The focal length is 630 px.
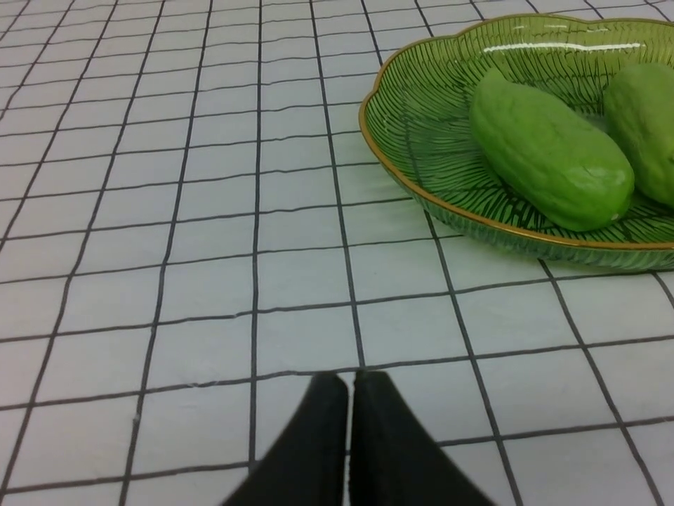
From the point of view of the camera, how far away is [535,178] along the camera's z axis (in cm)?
31.6

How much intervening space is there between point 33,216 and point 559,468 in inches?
12.24

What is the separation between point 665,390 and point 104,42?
511 mm

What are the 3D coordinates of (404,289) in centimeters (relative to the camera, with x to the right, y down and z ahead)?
(3.3, 1.8, 30.7)

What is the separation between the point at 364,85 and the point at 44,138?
0.746 ft

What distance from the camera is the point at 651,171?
0.318 metres

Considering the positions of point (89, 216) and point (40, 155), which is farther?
point (40, 155)

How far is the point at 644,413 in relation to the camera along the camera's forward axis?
0.814 feet

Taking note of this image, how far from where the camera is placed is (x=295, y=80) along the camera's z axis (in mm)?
481

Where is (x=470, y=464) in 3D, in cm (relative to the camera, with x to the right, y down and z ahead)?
(5.0, 7.9, 23.7)

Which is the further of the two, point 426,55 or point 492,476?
point 426,55

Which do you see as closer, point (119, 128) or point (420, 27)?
point (119, 128)

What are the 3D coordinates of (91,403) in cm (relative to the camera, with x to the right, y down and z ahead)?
(-10.4, 6.4, 27.0)

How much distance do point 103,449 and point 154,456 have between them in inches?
0.87

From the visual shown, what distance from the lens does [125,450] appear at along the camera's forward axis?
0.824ft

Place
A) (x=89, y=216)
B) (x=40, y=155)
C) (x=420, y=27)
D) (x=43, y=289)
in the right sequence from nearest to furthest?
(x=43, y=289) < (x=89, y=216) < (x=40, y=155) < (x=420, y=27)

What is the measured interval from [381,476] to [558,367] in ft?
0.678

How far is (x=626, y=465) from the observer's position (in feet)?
0.763

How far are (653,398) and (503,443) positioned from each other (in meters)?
0.065

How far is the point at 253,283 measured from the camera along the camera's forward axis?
317mm

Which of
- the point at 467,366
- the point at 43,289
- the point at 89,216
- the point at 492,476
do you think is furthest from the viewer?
the point at 89,216

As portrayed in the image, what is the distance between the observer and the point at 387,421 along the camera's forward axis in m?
0.094

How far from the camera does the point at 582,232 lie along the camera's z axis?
322 mm
